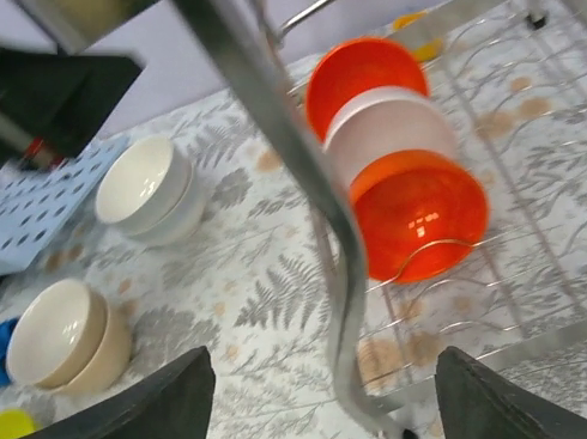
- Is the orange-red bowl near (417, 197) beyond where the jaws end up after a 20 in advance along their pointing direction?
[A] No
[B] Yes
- [A]
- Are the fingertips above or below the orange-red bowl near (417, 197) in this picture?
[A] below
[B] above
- [A]
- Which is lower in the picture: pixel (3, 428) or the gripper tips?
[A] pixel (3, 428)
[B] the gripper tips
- [A]
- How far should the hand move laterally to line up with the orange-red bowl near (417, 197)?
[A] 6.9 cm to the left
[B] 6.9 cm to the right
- [B]
